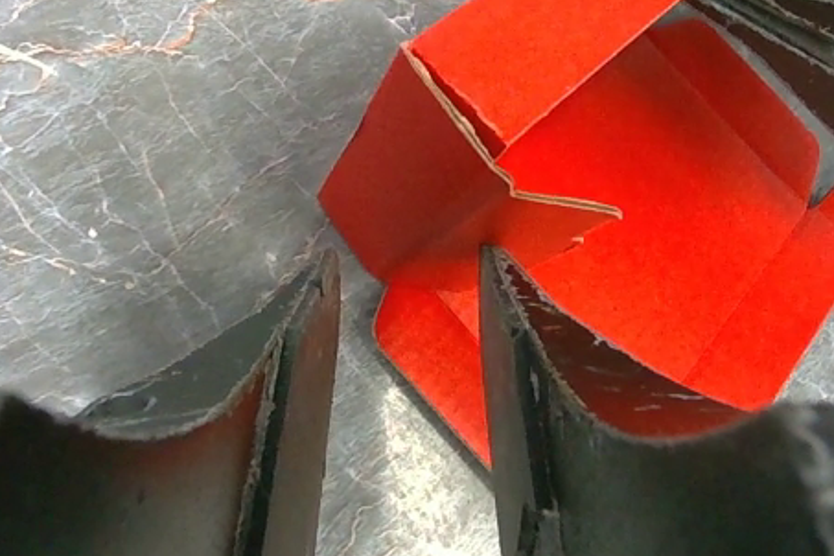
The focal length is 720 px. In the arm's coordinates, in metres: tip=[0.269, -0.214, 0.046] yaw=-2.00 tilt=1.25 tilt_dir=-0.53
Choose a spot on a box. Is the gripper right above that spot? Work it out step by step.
Box: at (608, 157)
Spot straight below the gripper: (364, 303)
Gap right in the picture ≈ 0.073 m
Gap up in the picture ≈ 0.048 m
Picture right, in the arm's axes = (cos(yaw), sin(yaw)) = (cos(-2.00), sin(-2.00)) = (-0.416, -0.909)
Picture up, in the arm's axes = (-sin(yaw), cos(yaw)) = (0.909, -0.416)
Move = gap right * picture right + gap up * picture up = 0.073 * (-0.416, -0.909) + 0.048 * (0.909, -0.416) = (0.013, -0.086) m
Goal = tip + move = (0.269, -0.214) + (0.013, -0.086) = (0.282, -0.300) m
Distance to move = sqrt(0.013^2 + (-0.086)^2) = 0.087 m
Lined up (within 0.02 m)? 0.087 >= 0.02, so no
